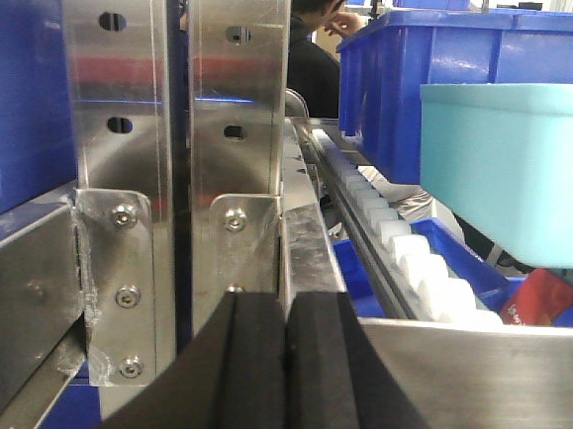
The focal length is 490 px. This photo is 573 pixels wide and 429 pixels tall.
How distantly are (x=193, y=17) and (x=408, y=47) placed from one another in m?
0.27

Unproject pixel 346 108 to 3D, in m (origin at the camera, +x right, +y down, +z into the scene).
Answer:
(0.099, -0.175, 0.800)

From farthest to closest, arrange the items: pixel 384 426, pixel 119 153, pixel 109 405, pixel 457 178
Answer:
pixel 457 178
pixel 109 405
pixel 119 153
pixel 384 426

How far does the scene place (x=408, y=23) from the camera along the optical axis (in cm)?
42.8

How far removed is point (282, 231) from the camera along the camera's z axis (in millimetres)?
273

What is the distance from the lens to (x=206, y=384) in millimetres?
80

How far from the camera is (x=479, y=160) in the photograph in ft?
1.20

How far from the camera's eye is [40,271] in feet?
0.82

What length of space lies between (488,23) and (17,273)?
0.43 meters

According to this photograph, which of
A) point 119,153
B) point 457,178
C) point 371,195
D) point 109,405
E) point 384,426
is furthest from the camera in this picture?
point 371,195

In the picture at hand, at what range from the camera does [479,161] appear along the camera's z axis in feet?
1.20

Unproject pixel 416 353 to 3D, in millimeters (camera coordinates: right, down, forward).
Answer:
(47, 51, 185)

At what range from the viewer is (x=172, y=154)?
0.810 ft

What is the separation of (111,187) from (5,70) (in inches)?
3.61

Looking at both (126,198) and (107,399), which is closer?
(126,198)

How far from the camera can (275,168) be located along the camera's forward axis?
0.927ft

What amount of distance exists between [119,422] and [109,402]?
29.8 centimetres

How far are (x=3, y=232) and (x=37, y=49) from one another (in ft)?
0.42

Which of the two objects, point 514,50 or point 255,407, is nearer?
point 255,407

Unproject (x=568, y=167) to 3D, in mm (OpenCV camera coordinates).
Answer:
(156, -26, 275)

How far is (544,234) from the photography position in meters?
0.30

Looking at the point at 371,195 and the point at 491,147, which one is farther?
the point at 371,195

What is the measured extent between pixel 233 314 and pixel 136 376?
0.24 meters
